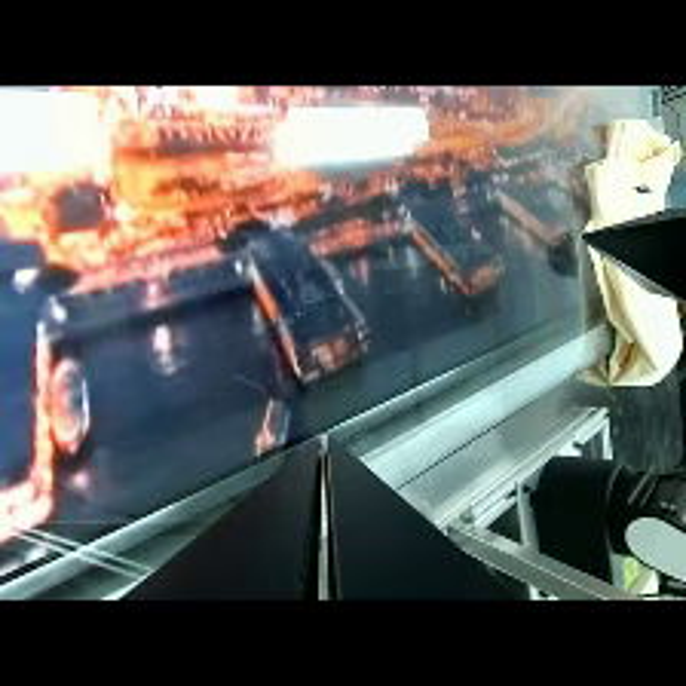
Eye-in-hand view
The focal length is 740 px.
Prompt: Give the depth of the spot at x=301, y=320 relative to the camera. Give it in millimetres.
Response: 501

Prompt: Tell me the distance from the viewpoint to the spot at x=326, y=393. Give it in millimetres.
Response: 520

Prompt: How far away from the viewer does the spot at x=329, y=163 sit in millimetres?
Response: 520

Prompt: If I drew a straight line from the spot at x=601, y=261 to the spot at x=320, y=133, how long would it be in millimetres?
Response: 508

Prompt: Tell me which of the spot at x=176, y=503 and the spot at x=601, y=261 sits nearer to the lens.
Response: spot at x=176, y=503

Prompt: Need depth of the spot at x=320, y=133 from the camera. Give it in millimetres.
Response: 512

